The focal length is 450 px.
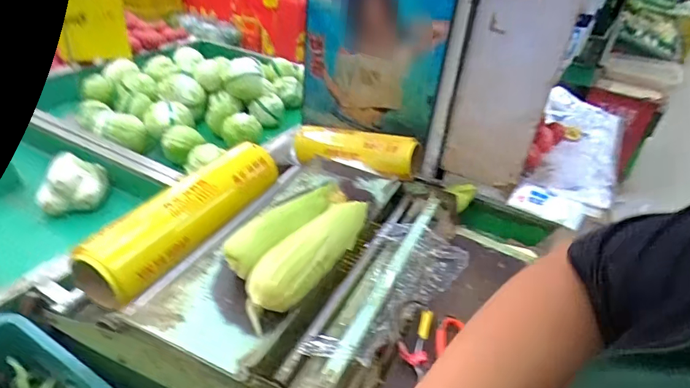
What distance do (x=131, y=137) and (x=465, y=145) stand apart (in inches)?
35.47

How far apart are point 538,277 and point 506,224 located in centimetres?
80.3

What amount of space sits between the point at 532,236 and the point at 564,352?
872 mm

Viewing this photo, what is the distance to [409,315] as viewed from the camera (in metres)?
0.61

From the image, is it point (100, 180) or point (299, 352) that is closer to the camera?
point (299, 352)

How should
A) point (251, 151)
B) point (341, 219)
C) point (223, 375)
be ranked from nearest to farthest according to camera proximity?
point (223, 375) → point (341, 219) → point (251, 151)

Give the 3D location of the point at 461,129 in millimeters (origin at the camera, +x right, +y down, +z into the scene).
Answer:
(278, -154, 1060)

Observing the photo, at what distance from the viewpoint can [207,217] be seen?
0.70 meters

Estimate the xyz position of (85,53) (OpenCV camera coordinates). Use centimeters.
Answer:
(-82.5, -44.8, 142.0)

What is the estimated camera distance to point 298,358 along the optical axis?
502 mm

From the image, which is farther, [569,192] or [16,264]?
[569,192]

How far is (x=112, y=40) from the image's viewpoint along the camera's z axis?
140.6 centimetres

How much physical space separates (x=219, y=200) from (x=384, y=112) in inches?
21.95

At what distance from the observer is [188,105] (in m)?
1.42

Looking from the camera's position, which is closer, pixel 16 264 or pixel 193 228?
pixel 193 228

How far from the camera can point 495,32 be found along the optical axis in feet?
3.08

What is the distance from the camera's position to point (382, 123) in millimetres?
1179

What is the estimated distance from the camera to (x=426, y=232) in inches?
27.54

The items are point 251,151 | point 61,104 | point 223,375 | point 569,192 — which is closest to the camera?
point 223,375

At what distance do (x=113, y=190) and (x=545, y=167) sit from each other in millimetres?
1096

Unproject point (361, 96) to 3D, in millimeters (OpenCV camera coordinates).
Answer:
(41, -246, 1122)

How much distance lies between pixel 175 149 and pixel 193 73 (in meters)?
0.42

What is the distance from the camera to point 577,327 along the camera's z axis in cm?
30.9
